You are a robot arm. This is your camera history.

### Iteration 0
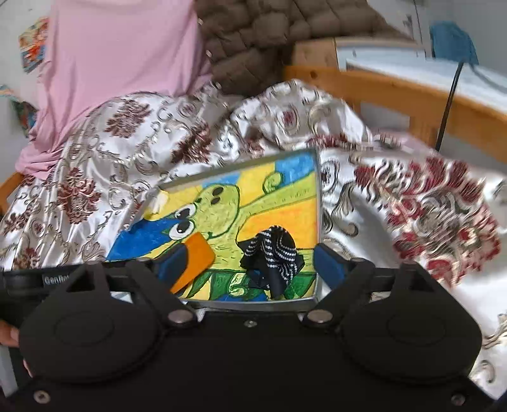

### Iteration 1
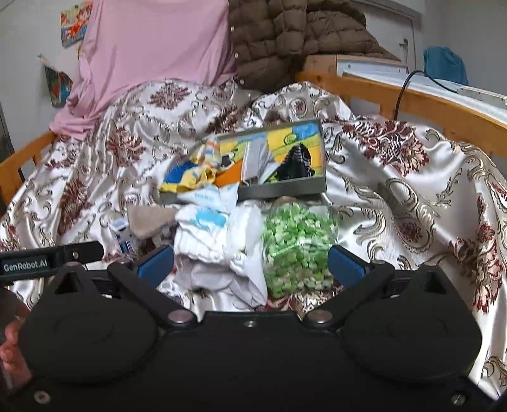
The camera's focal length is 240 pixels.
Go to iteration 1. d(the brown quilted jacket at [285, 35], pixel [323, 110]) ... 14.5 in
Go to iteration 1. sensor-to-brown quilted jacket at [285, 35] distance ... 29.2 in
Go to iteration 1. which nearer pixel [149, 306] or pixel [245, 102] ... pixel [149, 306]
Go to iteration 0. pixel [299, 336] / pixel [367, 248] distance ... 7.8 in
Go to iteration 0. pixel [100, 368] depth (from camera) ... 1.3 in
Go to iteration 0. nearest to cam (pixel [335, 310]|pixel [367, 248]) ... pixel [335, 310]
